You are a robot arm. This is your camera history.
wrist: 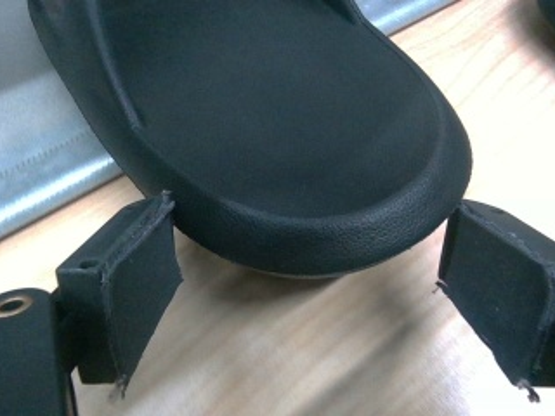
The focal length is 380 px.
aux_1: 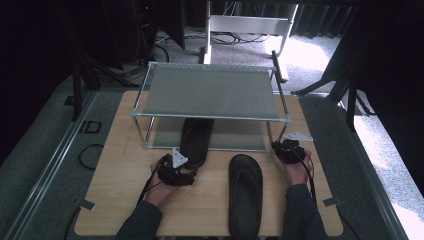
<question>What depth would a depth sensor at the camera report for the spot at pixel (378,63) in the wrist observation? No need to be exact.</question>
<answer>approx. 13 centimeters</answer>
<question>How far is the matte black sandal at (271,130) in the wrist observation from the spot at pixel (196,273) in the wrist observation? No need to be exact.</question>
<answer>approx. 5 centimeters</answer>
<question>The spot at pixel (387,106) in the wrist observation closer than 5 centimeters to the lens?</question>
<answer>no</answer>
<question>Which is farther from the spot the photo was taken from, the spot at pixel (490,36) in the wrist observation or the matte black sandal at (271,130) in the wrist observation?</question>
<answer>the spot at pixel (490,36) in the wrist observation</answer>
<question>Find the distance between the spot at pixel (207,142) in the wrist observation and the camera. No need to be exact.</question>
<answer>approx. 10 centimeters</answer>
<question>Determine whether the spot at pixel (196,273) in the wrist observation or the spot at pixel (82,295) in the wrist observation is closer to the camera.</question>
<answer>the spot at pixel (82,295) in the wrist observation</answer>
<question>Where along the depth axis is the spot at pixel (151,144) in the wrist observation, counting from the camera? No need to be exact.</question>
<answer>approx. 10 centimeters</answer>
